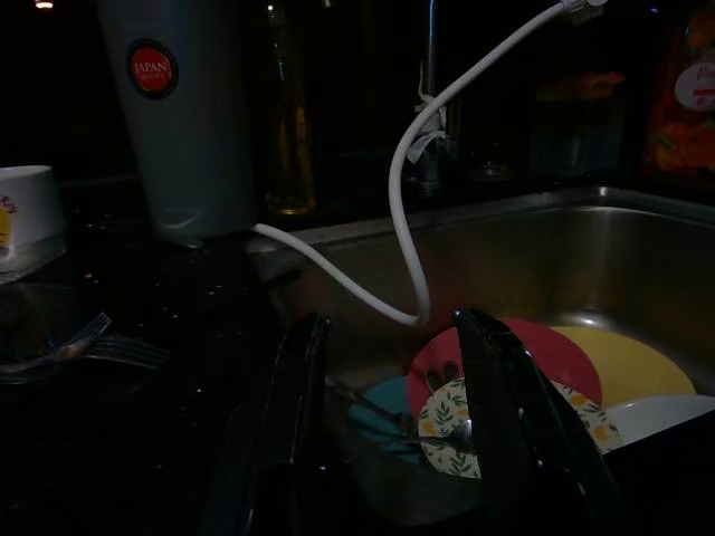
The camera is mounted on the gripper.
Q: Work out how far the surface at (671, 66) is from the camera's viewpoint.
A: 58.3 cm
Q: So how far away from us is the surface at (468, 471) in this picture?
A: 41.2 cm
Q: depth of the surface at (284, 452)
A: 6.6 cm
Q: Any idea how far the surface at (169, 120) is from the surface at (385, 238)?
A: 26.4 cm
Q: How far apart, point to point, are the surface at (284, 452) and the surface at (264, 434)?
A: 0.5 cm
